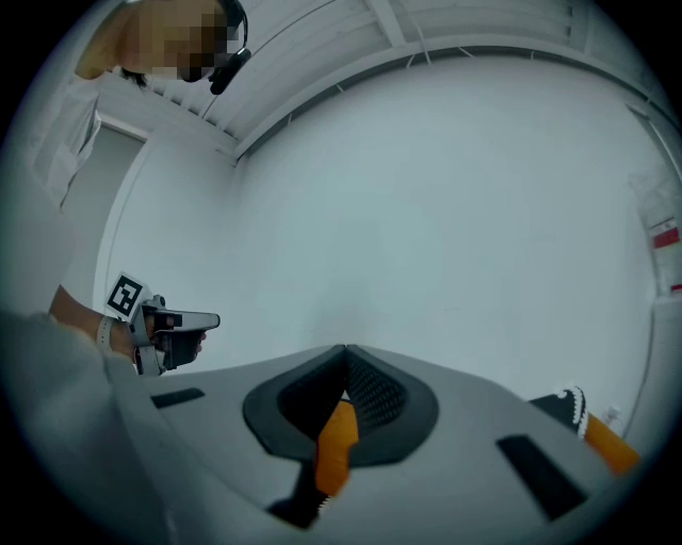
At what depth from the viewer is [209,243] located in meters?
1.24

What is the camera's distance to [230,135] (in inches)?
54.77

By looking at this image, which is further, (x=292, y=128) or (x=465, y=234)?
(x=292, y=128)

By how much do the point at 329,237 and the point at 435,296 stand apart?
1.655 feet

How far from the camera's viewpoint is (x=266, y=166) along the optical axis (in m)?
1.22

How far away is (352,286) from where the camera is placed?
0.65m

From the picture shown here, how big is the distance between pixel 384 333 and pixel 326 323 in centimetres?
25.3

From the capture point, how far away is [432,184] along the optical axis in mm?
543

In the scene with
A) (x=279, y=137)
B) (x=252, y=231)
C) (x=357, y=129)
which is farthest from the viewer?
(x=279, y=137)

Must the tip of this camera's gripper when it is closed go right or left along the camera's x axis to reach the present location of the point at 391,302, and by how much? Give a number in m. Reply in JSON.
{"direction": "right", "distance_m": 0.177}

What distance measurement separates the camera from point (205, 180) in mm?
1231

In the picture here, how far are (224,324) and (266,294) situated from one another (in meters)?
0.68

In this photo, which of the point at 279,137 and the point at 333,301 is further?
the point at 279,137

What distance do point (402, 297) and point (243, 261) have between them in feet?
3.66

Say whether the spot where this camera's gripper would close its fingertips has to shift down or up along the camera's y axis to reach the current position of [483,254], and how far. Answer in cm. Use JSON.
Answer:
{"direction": "up", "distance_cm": 9.8}

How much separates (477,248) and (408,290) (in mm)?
277

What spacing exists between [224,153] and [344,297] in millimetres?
2215

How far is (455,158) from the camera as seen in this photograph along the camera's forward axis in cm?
50.4

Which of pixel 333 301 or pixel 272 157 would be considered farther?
pixel 272 157

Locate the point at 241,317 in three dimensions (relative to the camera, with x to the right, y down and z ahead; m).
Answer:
(-0.732, 0.350, 1.006)

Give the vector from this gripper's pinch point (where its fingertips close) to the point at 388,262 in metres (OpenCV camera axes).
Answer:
(0.172, -0.077, 0.482)

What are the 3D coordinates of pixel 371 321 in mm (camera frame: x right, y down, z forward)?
(102, 201, 583)

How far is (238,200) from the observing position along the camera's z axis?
1370mm

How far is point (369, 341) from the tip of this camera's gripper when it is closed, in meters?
0.53

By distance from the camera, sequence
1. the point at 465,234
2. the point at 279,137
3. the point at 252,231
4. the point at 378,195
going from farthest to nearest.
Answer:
the point at 279,137 → the point at 252,231 → the point at 378,195 → the point at 465,234

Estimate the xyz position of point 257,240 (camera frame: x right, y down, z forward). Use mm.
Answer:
(-610, -202, 1040)

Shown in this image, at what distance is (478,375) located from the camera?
1.226 ft
